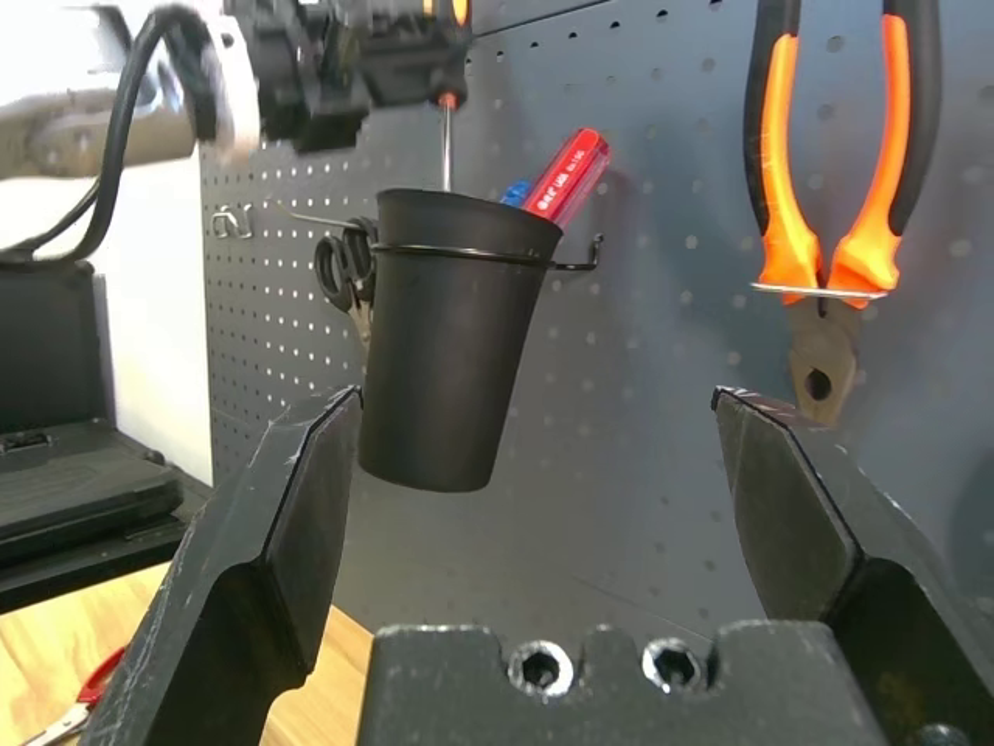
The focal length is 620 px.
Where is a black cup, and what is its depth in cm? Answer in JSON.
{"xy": [451, 333], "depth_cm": 24.7}
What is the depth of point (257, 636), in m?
0.082
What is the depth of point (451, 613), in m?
0.407
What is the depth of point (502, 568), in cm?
37.2
